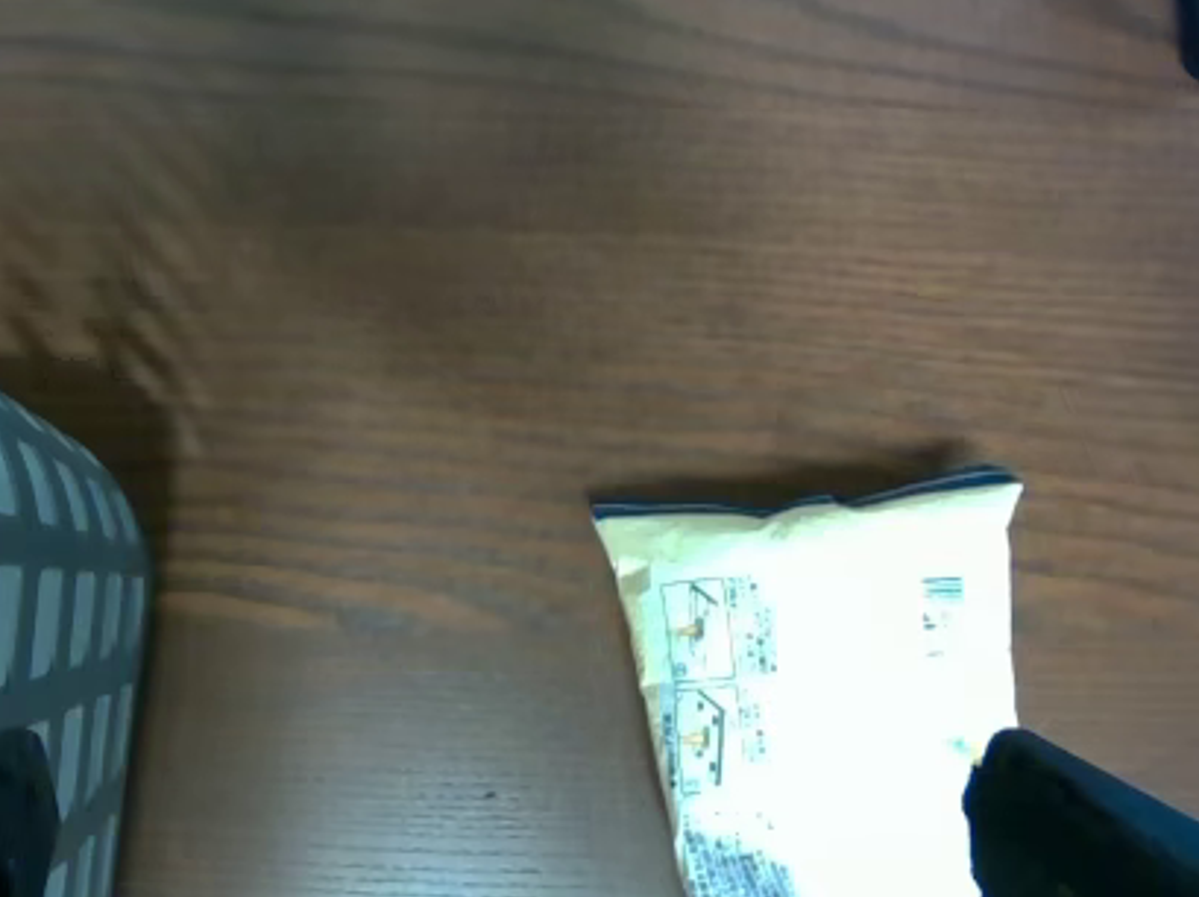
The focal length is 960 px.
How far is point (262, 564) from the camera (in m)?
0.329
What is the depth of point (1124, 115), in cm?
35.4
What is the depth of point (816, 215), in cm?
34.8
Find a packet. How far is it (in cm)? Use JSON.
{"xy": [819, 611], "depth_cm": 28.7}
